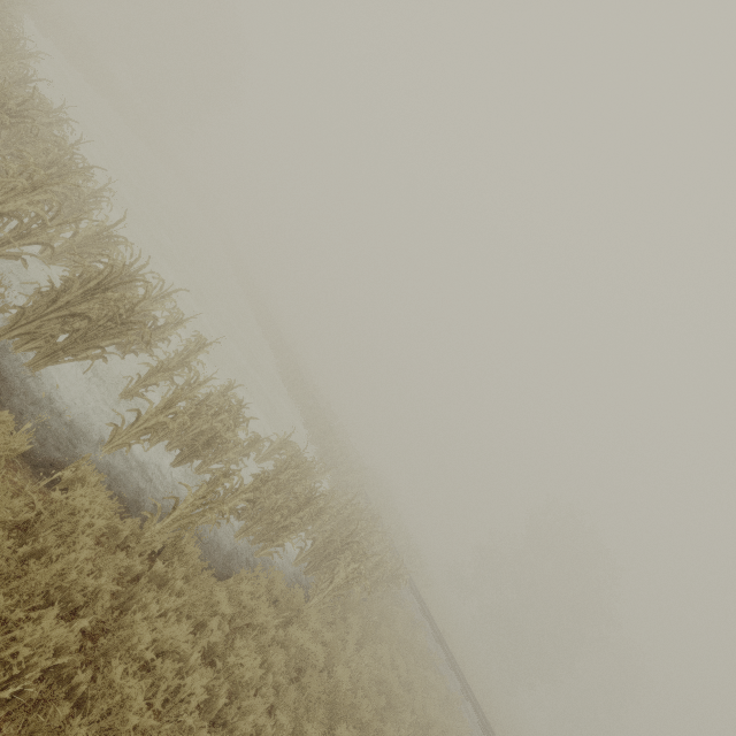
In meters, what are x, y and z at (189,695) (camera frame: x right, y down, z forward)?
(-2.14, 3.92, 4.41)

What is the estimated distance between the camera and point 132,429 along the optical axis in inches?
230

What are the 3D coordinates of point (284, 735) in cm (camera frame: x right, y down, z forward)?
(-118, 521, 522)

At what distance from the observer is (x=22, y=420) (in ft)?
15.7

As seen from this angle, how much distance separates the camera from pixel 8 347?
5.32m

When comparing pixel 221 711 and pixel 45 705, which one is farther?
pixel 221 711

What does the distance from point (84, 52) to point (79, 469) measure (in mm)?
32880

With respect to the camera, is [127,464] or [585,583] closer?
[127,464]

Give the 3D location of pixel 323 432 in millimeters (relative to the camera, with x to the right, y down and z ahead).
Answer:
(-2818, 4135, 23422)

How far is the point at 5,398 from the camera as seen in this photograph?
4.73 metres

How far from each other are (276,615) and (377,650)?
17.7 feet

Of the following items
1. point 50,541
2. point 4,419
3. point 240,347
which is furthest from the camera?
point 240,347

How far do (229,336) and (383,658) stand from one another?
18194mm

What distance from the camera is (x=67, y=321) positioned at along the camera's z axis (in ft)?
18.0

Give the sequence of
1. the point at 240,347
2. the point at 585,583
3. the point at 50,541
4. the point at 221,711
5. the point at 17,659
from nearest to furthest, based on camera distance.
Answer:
the point at 17,659 → the point at 50,541 → the point at 221,711 → the point at 240,347 → the point at 585,583

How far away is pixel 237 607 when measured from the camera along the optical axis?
20.0 feet

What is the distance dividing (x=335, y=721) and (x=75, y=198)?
12.7 metres

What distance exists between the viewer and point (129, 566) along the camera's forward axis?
4766 mm

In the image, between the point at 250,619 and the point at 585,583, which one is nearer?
the point at 250,619
